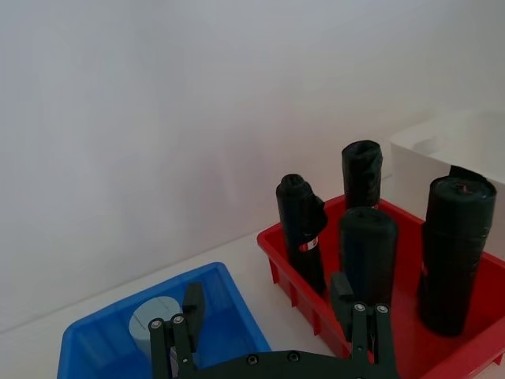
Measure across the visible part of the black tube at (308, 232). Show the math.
Physical size ~ 3.8 cm
Edge pixels: (285, 238), (321, 230)
Size in pixels = sqrt((321 - 285)**2 + (238 - 230)**2) = 37 px
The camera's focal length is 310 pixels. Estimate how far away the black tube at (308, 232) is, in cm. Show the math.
Depth = focal length * physical size / size in pixels = 310 * 3.8 / 37 = 31.8 cm
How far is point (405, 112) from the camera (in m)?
0.563
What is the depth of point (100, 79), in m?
0.353
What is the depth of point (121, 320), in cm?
33.5
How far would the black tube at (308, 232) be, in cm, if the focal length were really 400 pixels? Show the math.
Depth = focal length * physical size / size in pixels = 400 * 3.8 / 37 = 41.1 cm
